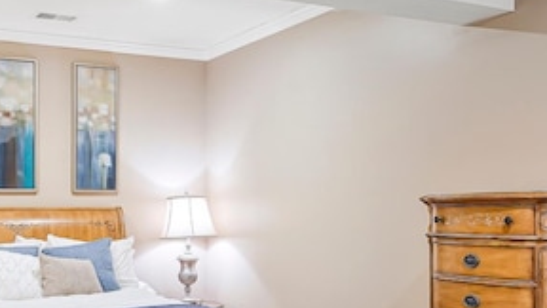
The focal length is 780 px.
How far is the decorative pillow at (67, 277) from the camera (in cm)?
475.0
